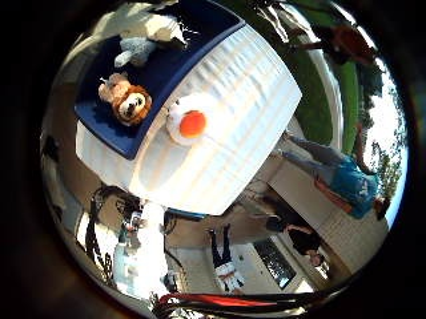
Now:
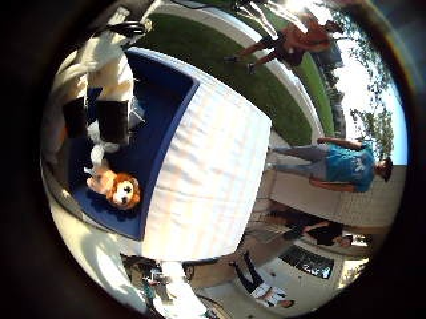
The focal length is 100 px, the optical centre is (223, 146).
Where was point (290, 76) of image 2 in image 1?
[331, 76]
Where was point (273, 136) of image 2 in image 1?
[294, 125]
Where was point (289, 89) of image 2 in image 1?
[325, 87]
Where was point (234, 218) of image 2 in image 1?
[235, 177]
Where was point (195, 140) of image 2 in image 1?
[223, 77]
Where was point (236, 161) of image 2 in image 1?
[257, 116]
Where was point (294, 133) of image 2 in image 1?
[315, 132]
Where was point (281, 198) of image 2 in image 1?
[278, 188]
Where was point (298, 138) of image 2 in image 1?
[317, 139]
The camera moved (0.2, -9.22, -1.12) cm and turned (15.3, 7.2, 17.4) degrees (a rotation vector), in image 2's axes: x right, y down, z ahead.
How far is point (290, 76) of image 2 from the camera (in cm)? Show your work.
Same point in image 1: (331, 76)
Lens distortion: too large to triangulate
Estimated depth ≈ 224.3 cm
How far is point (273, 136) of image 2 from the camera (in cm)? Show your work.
Same point in image 1: (294, 125)
Lens distortion: too large to triangulate
Estimated depth ≈ 170.4 cm
